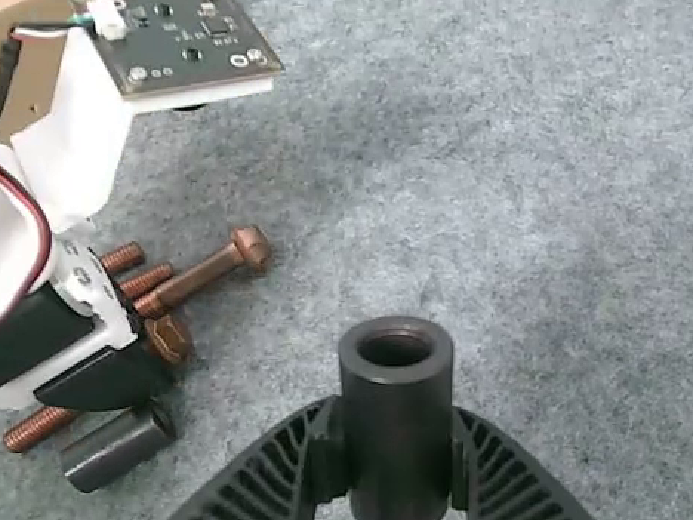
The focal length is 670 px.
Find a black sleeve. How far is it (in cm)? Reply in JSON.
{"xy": [396, 385], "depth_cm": 10.8}
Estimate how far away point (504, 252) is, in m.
0.258
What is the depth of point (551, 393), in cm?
23.4
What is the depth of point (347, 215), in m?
0.274
